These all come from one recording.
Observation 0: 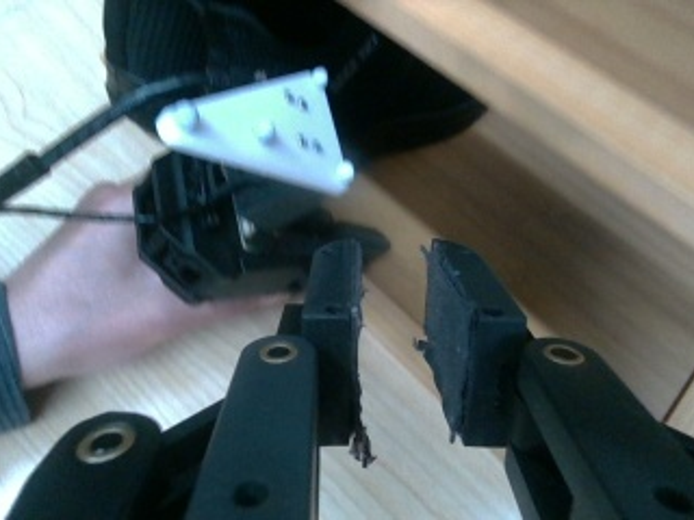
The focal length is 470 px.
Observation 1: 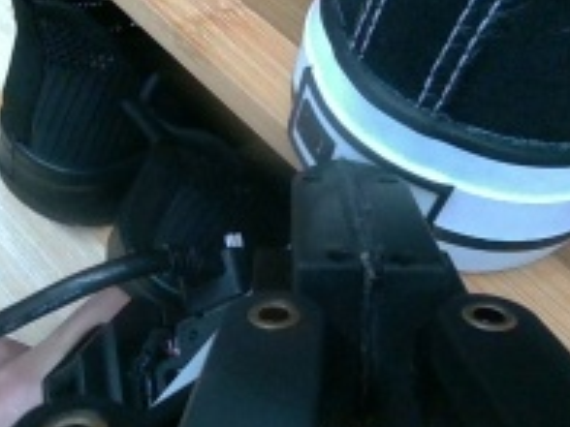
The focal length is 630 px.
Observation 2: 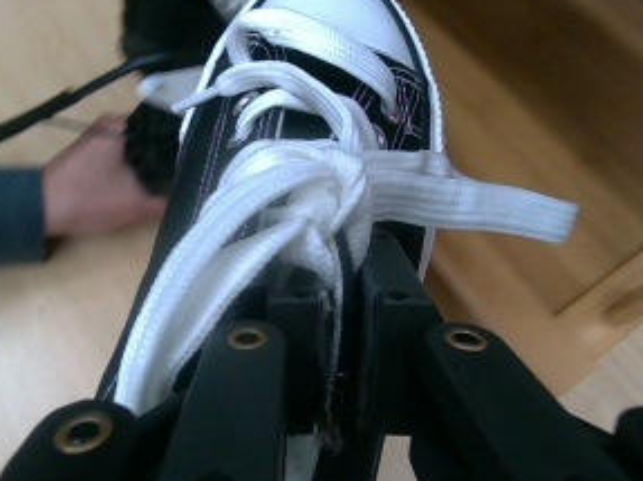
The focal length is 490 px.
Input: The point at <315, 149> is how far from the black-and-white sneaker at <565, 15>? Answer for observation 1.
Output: My estimate is 0.044 meters.
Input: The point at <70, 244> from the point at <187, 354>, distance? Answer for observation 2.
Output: They're about 0.337 meters apart.
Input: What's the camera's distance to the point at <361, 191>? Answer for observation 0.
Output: Somewhere near 0.323 meters.
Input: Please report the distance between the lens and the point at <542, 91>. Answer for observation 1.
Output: Its depth is about 0.098 meters.
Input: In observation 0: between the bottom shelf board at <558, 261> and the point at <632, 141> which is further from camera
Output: The bottom shelf board at <558, 261> is the farther one.
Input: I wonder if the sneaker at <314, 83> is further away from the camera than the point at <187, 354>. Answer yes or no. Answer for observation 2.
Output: yes
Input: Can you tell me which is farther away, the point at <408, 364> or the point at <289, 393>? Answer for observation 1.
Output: The point at <408, 364>, it's more distant.
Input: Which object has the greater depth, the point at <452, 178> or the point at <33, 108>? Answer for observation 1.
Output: The point at <33, 108> is farther.
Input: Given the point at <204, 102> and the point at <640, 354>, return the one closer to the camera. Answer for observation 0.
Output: That would be the point at <204, 102>.
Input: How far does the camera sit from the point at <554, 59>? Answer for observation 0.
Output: Looks like 0.114 meters.
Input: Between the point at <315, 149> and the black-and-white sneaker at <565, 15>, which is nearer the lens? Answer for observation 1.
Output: The black-and-white sneaker at <565, 15>, it seems.
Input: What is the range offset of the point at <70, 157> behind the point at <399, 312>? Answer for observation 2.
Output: 0.243 meters, approximately.
